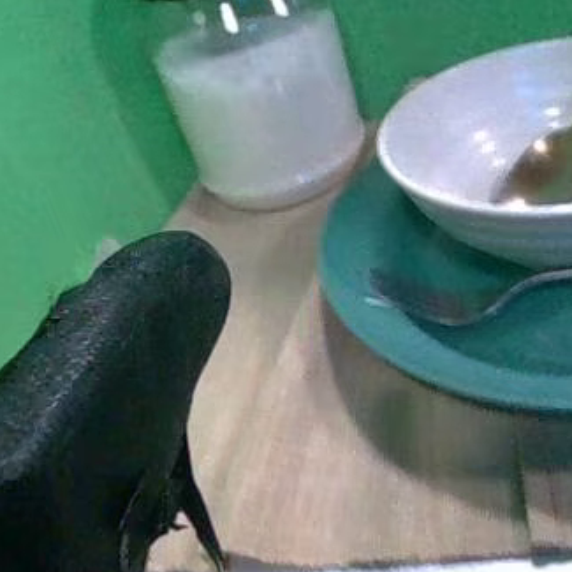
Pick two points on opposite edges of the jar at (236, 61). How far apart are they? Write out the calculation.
Real span ≈ 9.5 cm
Edges: (165, 84), (336, 30)
Span in the image = √((336 − 165)² + (84 − 30)²) = 179 px
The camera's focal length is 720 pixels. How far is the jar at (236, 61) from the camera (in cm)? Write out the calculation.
Distance from the camera = focal length × real span ÷ span in the image = 720 × 9.5 ÷ 179 = 38.2 cm
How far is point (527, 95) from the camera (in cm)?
35.0
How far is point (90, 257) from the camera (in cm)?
34.7
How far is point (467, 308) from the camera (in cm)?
27.2
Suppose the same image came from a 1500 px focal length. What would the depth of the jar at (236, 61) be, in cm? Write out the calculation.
Distance from the camera = focal length × real span ÷ span in the image = 1500 × 9.5 ÷ 179 = 79.6 cm
